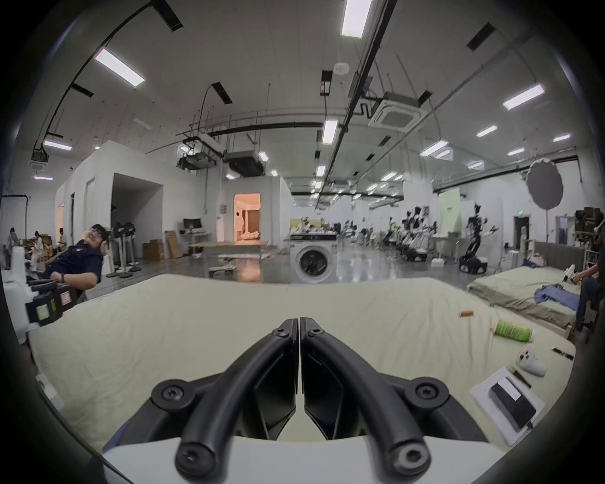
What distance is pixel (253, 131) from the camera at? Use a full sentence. From where the picture was taken, pixel (253, 131) is about 6886 millimeters away.
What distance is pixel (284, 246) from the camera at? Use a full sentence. From where the picture was taken, pixel (284, 246) is about 7245 millimeters away.
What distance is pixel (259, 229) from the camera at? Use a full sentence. From where the picture was taken, pixel (259, 229) is about 7231 millimeters away.
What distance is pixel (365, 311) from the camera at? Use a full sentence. From where the picture was taken, pixel (365, 311) is about 676 millimeters away.
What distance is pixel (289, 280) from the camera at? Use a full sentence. From where the picture was taken, pixel (289, 280) is about 3181 millimeters away.
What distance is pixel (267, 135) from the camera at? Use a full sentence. From where the picture was taken, pixel (267, 135) is about 7243 millimeters away.
